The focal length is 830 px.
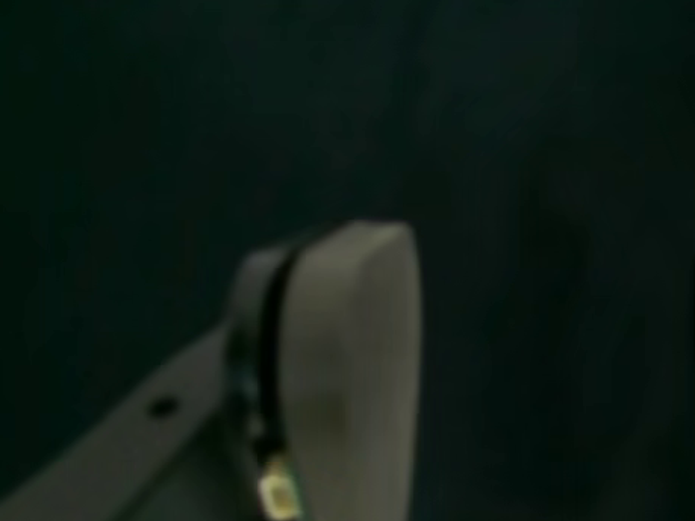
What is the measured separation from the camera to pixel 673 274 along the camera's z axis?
0.191 m

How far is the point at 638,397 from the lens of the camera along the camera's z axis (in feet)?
0.595

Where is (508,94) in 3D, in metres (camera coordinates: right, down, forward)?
(0.042, -0.043, 0.215)

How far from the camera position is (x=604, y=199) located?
7.93 inches

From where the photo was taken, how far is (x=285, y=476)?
0.302 ft

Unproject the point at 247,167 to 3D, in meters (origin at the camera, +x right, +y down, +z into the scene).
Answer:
(-0.022, -0.022, 0.218)

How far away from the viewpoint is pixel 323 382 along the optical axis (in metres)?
0.088

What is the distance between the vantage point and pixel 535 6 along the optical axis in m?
0.223

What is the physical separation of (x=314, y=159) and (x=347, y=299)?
128 millimetres

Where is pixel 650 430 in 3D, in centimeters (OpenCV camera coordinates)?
(6.9, 3.9, 17.8)

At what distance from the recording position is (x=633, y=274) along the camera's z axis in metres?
0.193

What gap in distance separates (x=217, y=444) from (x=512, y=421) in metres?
0.113

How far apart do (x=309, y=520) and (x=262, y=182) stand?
13.1cm

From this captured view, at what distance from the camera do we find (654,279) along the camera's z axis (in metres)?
0.192

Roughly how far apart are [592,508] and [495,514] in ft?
0.072

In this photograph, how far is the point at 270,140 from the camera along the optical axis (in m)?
0.219
